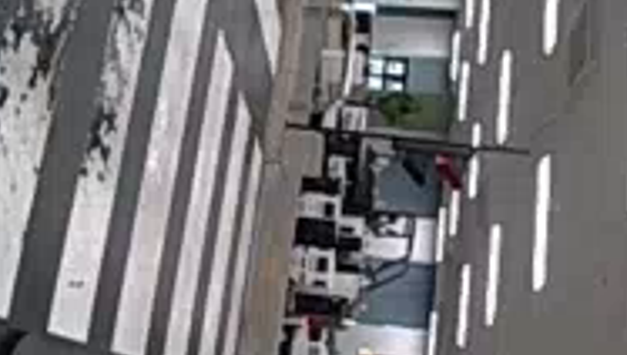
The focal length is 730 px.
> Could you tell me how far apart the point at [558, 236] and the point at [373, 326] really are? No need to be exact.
11 feet.
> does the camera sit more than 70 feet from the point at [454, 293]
No.
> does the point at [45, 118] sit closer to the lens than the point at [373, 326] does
Yes.
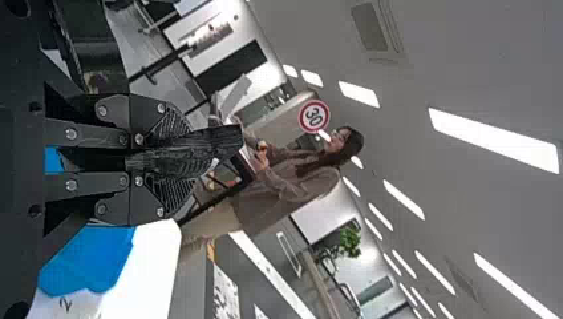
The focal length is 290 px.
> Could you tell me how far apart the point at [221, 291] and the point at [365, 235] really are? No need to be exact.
24 feet.
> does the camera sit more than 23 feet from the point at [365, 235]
Yes.
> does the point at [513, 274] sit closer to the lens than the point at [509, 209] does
No.
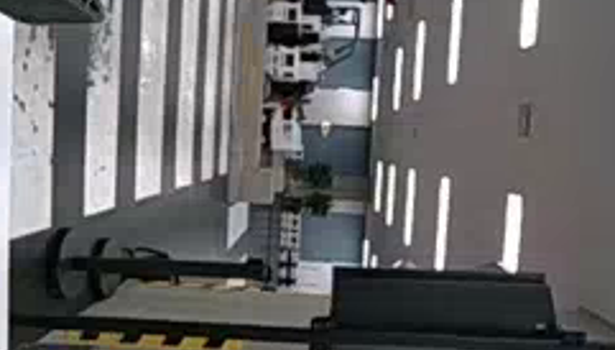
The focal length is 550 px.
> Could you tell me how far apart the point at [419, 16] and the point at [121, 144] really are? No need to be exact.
22 feet.
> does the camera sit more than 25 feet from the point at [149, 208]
No.
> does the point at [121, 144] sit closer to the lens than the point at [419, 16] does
Yes.
